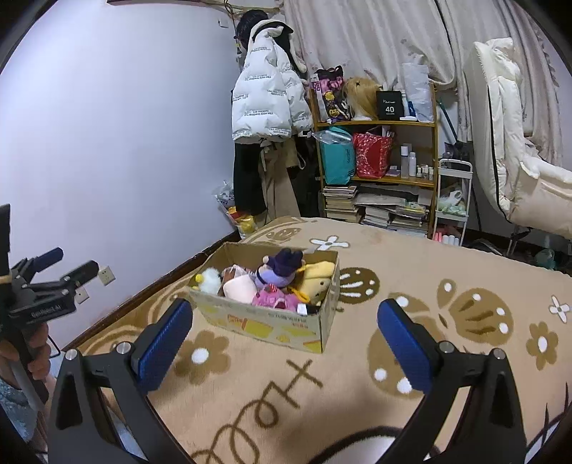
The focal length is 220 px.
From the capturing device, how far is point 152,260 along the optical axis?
3.750 feet

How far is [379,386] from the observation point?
0.819ft

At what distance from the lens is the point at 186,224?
1.29 m

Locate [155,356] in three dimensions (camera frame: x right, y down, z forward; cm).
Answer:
(-5.0, 4.6, 6.5)

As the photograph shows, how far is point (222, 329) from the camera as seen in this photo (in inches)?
15.62

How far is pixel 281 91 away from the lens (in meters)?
0.94

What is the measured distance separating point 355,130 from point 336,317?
1.07m

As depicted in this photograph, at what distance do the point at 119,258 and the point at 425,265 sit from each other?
1.37 meters

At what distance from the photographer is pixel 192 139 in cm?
119.5

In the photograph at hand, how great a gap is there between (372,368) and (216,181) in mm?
1396

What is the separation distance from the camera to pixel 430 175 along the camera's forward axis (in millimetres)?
985

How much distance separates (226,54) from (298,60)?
0.58m

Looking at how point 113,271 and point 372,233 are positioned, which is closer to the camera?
point 372,233

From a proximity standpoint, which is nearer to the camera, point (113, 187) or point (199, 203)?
point (113, 187)

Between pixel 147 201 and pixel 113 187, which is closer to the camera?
pixel 113 187

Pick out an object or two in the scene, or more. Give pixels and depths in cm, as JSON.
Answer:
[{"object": "pink pouch", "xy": [239, 289], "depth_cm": 34.9}, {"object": "pink plush", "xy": [273, 299], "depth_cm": 31.6}, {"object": "white fluffy toy", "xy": [209, 280], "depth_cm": 38.2}, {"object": "purple doll", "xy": [277, 271], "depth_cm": 33.2}, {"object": "tan flowered blanket", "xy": [357, 374], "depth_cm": 27.6}, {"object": "cardboard box", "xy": [268, 323], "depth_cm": 31.9}]

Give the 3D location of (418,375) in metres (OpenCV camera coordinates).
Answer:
(0.051, 0.053, 0.061)

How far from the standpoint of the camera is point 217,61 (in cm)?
114.6
